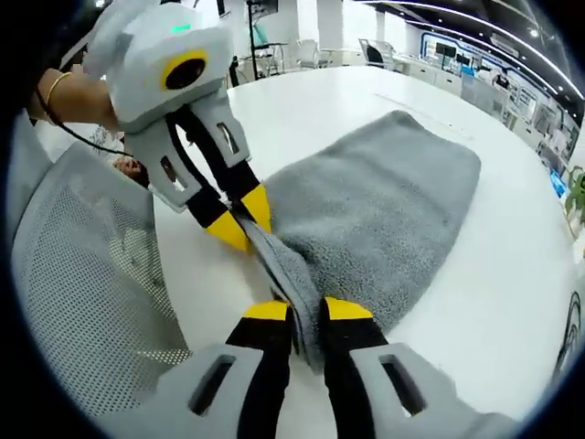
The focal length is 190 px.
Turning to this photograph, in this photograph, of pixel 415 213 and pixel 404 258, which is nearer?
pixel 404 258

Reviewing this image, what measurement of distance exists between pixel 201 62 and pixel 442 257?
220 mm

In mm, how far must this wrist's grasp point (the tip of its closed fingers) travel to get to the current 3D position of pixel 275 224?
68

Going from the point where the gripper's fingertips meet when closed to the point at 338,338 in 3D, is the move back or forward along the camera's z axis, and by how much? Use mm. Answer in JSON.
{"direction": "back", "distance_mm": 63}

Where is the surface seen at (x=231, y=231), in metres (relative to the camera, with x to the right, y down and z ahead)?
(-0.051, 0.014, 0.132)

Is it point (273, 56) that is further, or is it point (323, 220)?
point (273, 56)

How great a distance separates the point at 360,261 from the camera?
0.432 feet

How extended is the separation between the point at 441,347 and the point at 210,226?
0.204 meters

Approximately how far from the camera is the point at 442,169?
0.650 feet

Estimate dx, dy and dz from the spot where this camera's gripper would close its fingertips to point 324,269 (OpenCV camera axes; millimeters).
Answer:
(4, -16, 2)

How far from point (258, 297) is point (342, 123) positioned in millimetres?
298

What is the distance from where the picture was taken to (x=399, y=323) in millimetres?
116

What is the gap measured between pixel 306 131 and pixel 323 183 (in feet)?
0.478

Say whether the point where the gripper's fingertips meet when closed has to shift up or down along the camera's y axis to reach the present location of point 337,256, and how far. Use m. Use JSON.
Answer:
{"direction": "up", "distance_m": 0.024}

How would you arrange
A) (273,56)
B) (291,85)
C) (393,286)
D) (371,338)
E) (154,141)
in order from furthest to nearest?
(273,56), (291,85), (393,286), (154,141), (371,338)

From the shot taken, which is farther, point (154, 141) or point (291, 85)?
point (291, 85)

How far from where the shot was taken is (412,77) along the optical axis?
189.0 centimetres

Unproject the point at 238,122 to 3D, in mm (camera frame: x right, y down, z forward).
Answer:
(-50, -70, 132)

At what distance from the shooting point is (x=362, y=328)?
0.071 meters

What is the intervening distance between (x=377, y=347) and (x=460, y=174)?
0.824ft

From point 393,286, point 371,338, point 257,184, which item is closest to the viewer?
point 371,338

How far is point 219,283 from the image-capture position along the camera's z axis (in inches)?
5.72

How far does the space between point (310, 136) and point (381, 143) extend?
0.108 metres

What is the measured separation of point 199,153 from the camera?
0.938 feet

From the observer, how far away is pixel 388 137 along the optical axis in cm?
24.5

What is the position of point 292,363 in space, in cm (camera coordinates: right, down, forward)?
(-0.7, 10.6, 10.5)

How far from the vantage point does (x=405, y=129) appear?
25.9 cm
